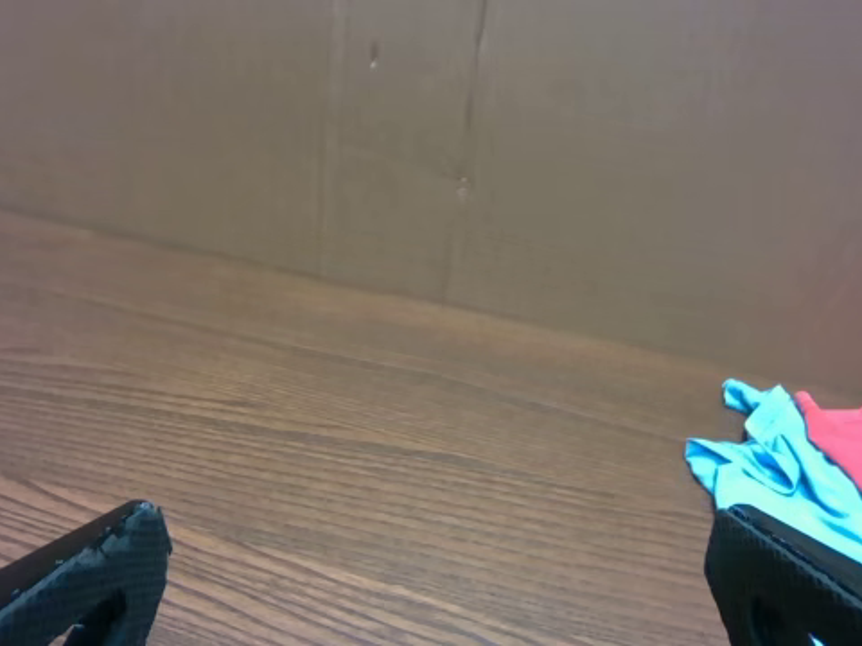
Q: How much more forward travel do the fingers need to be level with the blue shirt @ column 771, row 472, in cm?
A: 27.0 cm in the pointing direction.
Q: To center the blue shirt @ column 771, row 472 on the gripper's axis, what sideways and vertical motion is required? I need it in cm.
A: It's 24.4 cm right and 20.7 cm down in the gripper's frame.
